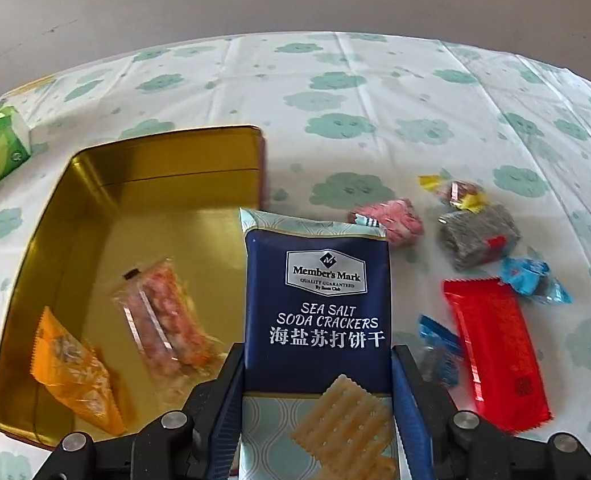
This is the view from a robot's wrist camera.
Query: Which one is deeper in the image, point (425, 468) or point (281, 379)? Reply in plain English.
Result: Point (281, 379), I'd say.
Query: Along the viewing direction, how far away is point (434, 148)? Reply in plain English.
Result: 32.0 cm or so.
Query: farther from camera: point (399, 212) or point (228, 447)? Reply in plain English.
Result: The more distant is point (399, 212).
Query: Is point (429, 352) or is point (160, 425) the farther one from the camera? Reply in plain English.
Result: My answer is point (429, 352).
Query: How far are point (160, 425) and point (399, 212) from each other? Reply in plain English.
Result: 20.6 cm or so.
Query: how far between point (425, 468) and point (434, 148)
Reply in plain English.
Result: Close to 31.4 cm.
